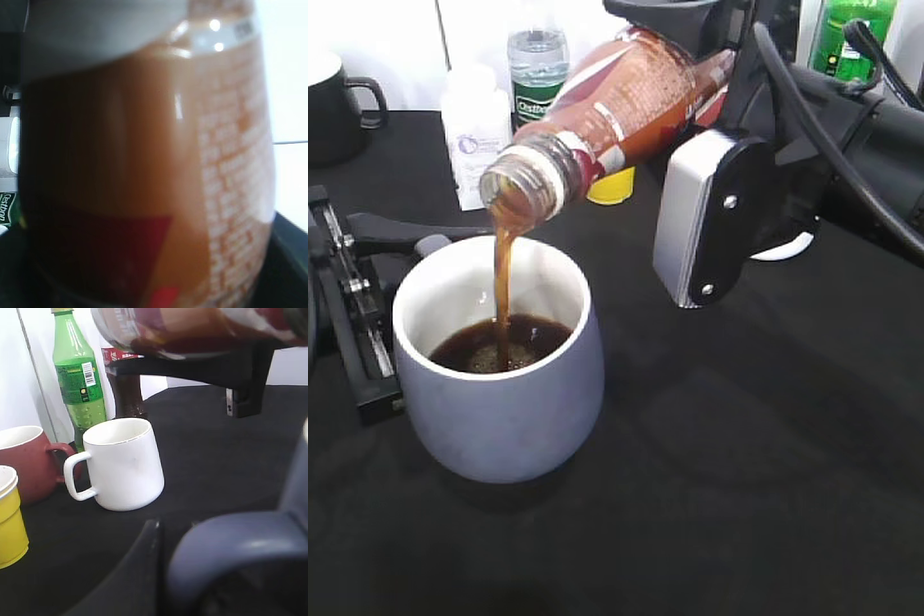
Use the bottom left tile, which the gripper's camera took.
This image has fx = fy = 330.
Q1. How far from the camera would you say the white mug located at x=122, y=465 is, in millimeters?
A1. About 362 mm.

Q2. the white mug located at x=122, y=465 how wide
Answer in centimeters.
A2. About 11.1 cm, judging by the image.

